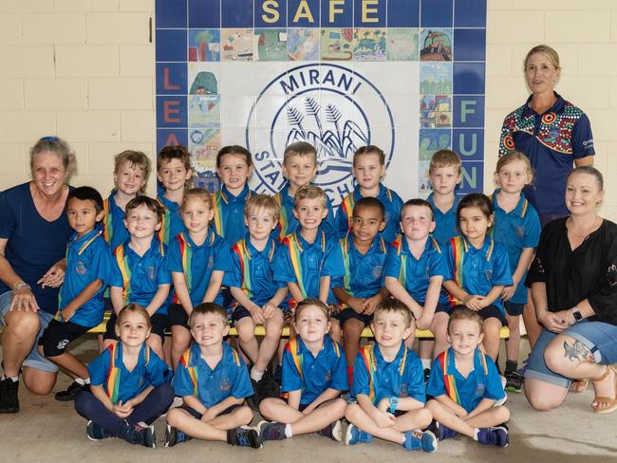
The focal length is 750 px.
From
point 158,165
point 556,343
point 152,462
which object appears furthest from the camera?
point 158,165

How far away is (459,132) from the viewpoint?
5195 mm

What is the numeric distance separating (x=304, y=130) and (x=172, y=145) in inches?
36.4

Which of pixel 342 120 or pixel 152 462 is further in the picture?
pixel 342 120

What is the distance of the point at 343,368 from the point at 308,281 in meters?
0.65

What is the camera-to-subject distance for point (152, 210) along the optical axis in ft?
12.7

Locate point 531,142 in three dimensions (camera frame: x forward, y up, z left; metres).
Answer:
(4.57, 0.54, -1.36)

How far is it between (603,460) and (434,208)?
178 cm

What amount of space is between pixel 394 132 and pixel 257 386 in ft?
7.26

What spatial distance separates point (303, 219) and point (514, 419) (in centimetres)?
146

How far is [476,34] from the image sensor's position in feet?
16.9

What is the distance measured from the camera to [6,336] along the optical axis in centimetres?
374

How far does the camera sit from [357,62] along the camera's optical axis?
5188 millimetres

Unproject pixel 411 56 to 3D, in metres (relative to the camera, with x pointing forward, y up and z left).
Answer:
(5.17, 1.21, -0.71)

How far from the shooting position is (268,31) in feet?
17.0

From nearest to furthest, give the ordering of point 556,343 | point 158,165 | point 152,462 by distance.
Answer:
point 152,462, point 556,343, point 158,165

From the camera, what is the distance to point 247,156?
14.9ft

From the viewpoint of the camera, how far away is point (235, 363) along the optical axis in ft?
11.1

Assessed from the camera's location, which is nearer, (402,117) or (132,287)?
(132,287)

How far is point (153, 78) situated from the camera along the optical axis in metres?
5.23

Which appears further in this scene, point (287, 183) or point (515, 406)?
point (287, 183)

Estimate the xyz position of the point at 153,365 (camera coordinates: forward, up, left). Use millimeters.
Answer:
(3428, -617, 713)

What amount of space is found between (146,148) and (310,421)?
2.67 meters
